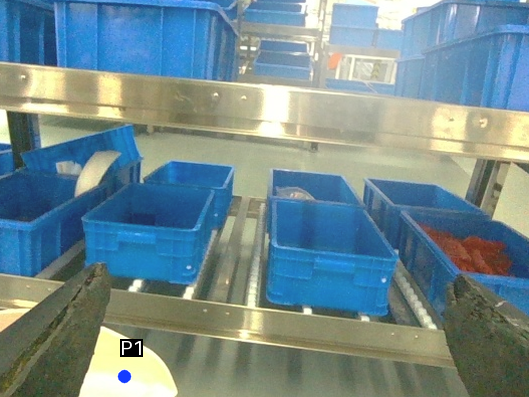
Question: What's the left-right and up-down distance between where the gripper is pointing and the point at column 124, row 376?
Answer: Left: 10.5 centimetres and down: 23.3 centimetres.

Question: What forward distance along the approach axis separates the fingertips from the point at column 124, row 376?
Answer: 11.7 centimetres.

